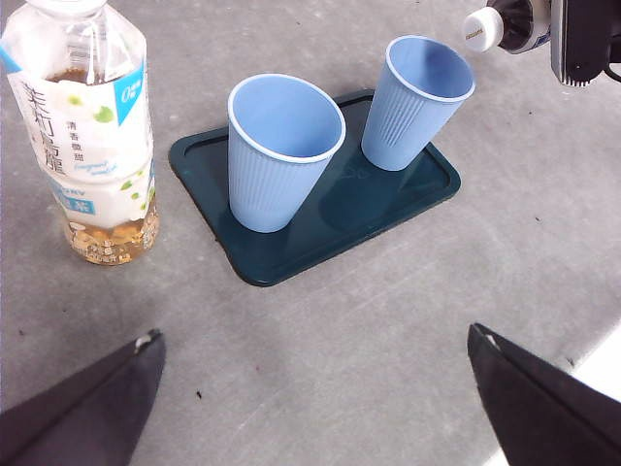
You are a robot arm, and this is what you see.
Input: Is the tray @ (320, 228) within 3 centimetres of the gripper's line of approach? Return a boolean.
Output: false
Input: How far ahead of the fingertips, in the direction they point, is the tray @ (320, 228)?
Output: roughly 0.268 metres
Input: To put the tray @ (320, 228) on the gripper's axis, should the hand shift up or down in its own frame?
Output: down
